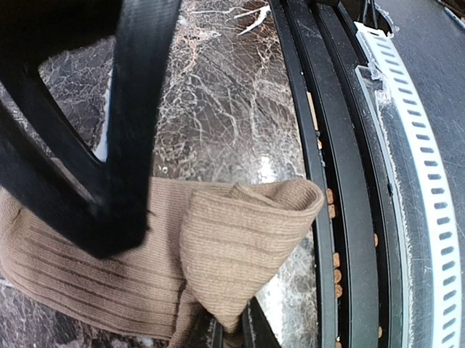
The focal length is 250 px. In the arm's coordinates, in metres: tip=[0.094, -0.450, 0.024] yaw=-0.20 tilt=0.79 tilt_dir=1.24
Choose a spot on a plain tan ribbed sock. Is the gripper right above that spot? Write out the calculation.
Plain tan ribbed sock: at (223, 237)
Going straight down, the gripper lands at: (232, 306)
Error right in the picture ~ -0.005 m
Error up in the picture ~ 0.026 m
Picture right, in the arm's axes = (cos(yaw), sin(yaw)) = (cos(-0.20), sin(-0.20)) = (0.980, -0.199)
Picture up, in the arm's axes = (-sin(yaw), cos(yaw)) = (0.199, 0.980)
Move = error right * picture right + error up * picture up = -0.005 * (0.980, -0.199) + 0.026 * (0.199, 0.980) = (0.000, 0.026) m
Target = tip + move = (0.094, -0.450) + (0.000, 0.026) = (0.094, -0.424) m
Length of the move = sqrt(0.000**2 + 0.026**2) = 0.026 m
Lined up (within 0.02 m)? 0.026 >= 0.02, so no
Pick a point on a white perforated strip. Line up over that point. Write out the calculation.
White perforated strip: at (378, 47)
Going straight down, the gripper lands at: (232, 306)
Error right in the picture ~ 0.144 m
Error up in the picture ~ 0.191 m
Picture right, in the arm's axes = (cos(yaw), sin(yaw)) = (cos(-0.20), sin(-0.20)) = (0.980, -0.199)
Picture up, in the arm's axes = (-sin(yaw), cos(yaw)) = (0.199, 0.980)
Move = error right * picture right + error up * picture up = 0.144 * (0.980, -0.199) + 0.191 * (0.199, 0.980) = (0.179, 0.159) m
Target = tip + move = (0.094, -0.450) + (0.179, 0.159) = (0.273, -0.291) m
Length of the move = sqrt(0.179**2 + 0.159**2) = 0.239 m
Lined up before moving (within 0.02 m)? 0.239 >= 0.02, so no
